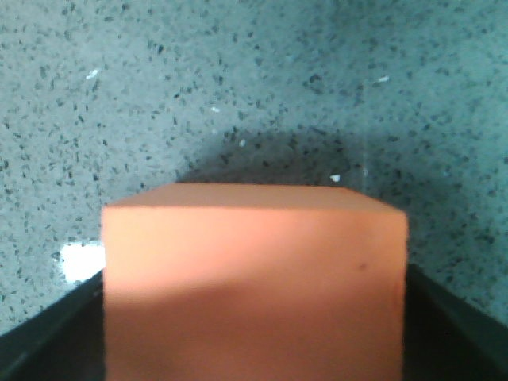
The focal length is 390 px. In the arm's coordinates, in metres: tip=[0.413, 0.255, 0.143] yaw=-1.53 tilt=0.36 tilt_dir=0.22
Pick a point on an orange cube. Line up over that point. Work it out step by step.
Orange cube: pixel (254, 262)
Going straight down, the gripper lands at: (261, 288)
Gap right in the image ≈ 0.001 m
Gap up in the image ≈ 0.016 m
Image right, in the arm's axes = (cos(yaw), sin(yaw)) = (cos(-1.53), sin(-1.53)) = (0.041, -0.999)
Image up, in the arm's axes = (-sin(yaw), cos(yaw)) = (0.999, 0.041)
Move = gap right × image right + gap up × image up = 0.001 × (0.041, -0.999) + 0.016 × (0.999, 0.041) = (0.016, 0.000) m
New position = tip + move = (0.413, 0.255) + (0.016, 0.000) = (0.429, 0.255) m
Length of the move = √(0.016² + 0.000²) = 0.016 m
Lined up already (within 0.02 m)? 0.016 < 0.02, so yes
